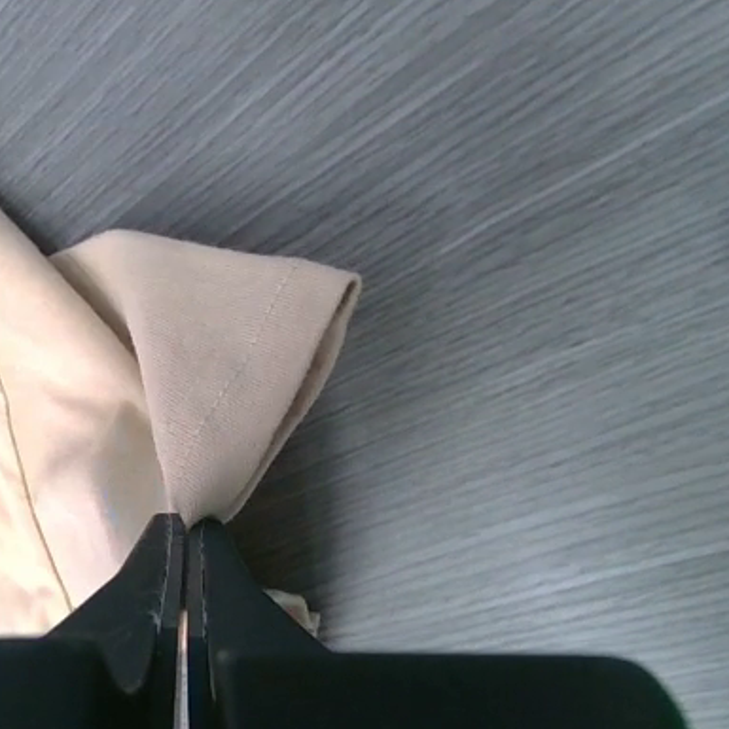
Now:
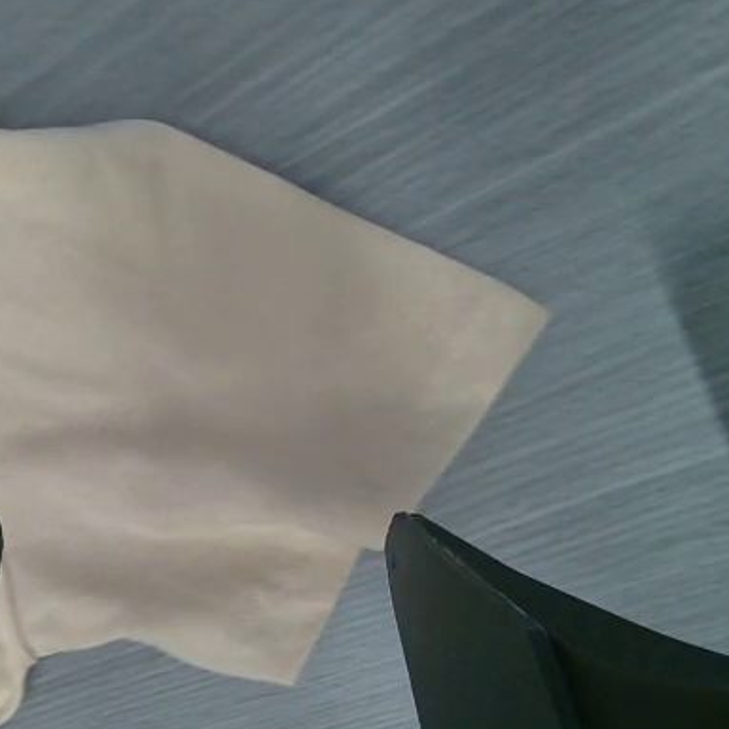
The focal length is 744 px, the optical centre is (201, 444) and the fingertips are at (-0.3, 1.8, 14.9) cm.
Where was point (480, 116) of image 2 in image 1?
[506, 120]
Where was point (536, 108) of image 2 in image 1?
[579, 102]
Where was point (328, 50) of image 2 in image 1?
[330, 52]
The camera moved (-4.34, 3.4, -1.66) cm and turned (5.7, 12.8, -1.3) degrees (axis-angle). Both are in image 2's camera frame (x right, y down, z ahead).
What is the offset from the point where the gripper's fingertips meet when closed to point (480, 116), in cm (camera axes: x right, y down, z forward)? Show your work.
Match in image 1: (506, 120)
Lens distortion: small
Corrected for the turn = (506, 120) rotated by (-5.7, -12.8, 1.3) degrees = (324, 226)
Shift in x = 324 - 480 = -156 px
Pixels from centre = 324 - 201 = 123 px
Depth = (focal length * move right - pixels from centre * move ahead) / shift = (744 * (-4.34) - 123 * (-1.66)) / (-156) = (-3228.96 - (-204.18)) / (-156) = -3024.78 / (-156) = 19.4 cm
Right of the camera = (x - centre x) * depth / focal length = (480 - 201) * 19.4 / 744 = 7.3 cm
Down from the camera = (y - centre y) * depth / focal length = (116 - 444) * 19.4 / 744 = -8.6 cm
Offset = (right, down, depth) - fingertips = (7.3, -8.6, 19.4) - (-0.3, 1.8, 14.9) = (7.6, -10.4, 4.5) cm
Would closing now pinch that exact spot? no
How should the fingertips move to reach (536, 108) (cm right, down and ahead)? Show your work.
Match in image 1: (579, 102)
Lens distortion: small
Corrected for the turn = (579, 102) rotated by (-5.7, -12.8, 1.3) degrees = (384, 217)
Shift in x = 384 - 536 = -152 px
Pixels from centre = 384 - 201 = 183 px
Depth = (focal length * move right - pixels from centre * move ahead) / shift = (744 * (-4.34) - 183 * (-1.66)) / (-152) = (-3228.96 - (-303.78)) / (-152) = -2925.18 / (-152) = 19.2 cm
Right of the camera = (x - centre x) * depth / focal length = (536 - 201) * 19.2 / 744 = 8.6 cm
Down from the camera = (y - centre y) * depth / focal length = (108 - 444) * 19.2 / 744 = -8.7 cm
Offset = (right, down, depth) - fingertips = (8.6, -8.7, 19.2) - (-0.3, 1.8, 14.9) = (8.9, -10.5, 4.3) cm
Would closing now pinch that exact spot? no
